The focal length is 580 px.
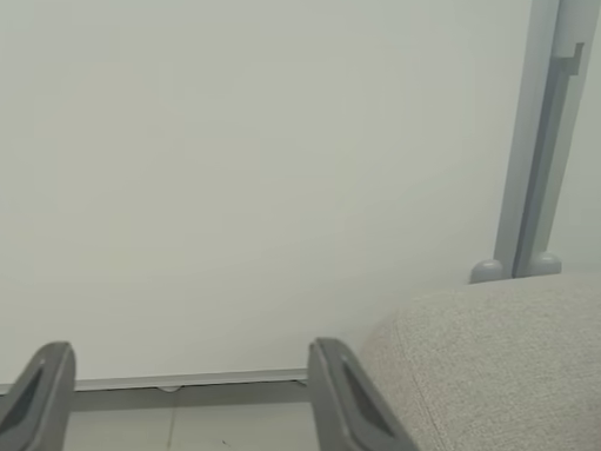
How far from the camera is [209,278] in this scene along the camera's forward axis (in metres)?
0.803

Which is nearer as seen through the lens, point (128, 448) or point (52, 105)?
point (52, 105)

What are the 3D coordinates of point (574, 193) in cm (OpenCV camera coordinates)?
(34.3, -3.5, 82.7)

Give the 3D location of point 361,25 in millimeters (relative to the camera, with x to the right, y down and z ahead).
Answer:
(63, -221, 709)

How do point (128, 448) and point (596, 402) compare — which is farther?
point (128, 448)

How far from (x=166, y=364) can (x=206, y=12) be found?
49.1cm

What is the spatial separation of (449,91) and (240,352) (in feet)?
1.455

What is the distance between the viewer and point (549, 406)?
0.376m

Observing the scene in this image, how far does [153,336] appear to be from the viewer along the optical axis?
0.826 meters

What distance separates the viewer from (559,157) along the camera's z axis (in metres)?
0.803

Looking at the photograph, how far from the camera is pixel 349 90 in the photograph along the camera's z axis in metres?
0.734

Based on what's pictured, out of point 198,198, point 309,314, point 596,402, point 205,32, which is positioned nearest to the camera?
point 596,402

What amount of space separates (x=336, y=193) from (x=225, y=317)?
9.26 inches

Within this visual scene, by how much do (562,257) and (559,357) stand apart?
0.476 m

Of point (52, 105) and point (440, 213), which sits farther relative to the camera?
point (440, 213)

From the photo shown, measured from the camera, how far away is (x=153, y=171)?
73.4cm

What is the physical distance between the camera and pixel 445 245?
0.830 m

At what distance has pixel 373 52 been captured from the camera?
72.2 cm

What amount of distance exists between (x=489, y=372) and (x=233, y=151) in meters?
0.432

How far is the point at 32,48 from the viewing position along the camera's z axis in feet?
2.165

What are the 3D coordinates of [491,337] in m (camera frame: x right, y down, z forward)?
(0.139, 0.085, 0.456)

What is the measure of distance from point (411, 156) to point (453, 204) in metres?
0.091

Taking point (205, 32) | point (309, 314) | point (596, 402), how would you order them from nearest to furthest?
1. point (596, 402)
2. point (205, 32)
3. point (309, 314)
